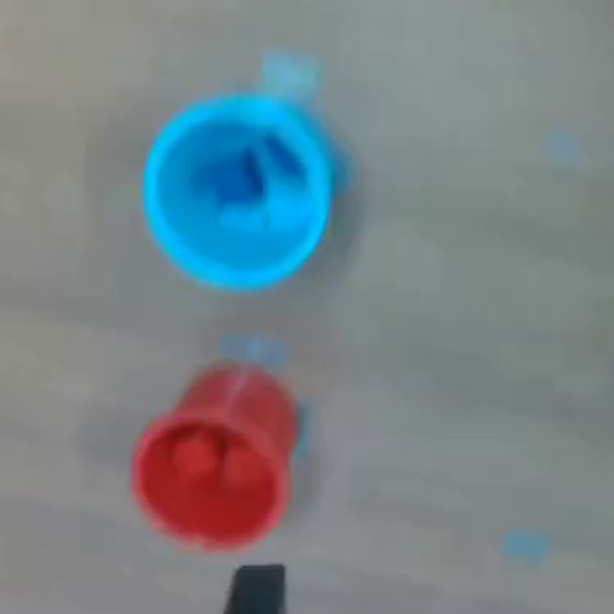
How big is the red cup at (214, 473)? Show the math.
Actual size ~ 10.9 cm
Edges: (162, 526), (290, 397)
Size in pixels = sqrt((290 - 162)**2 + (526 - 397)**2) = 182 px
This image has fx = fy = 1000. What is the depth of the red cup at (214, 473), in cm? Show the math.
Depth = focal length * actual size / size in pixels = 1000 * 10.9 / 182 = 59.9 cm
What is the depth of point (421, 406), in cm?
64.4
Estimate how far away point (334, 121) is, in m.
0.583
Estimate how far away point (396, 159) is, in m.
0.587
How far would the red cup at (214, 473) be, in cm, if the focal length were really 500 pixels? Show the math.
Depth = focal length * actual size / size in pixels = 500 * 10.9 / 182 = 29.9 cm
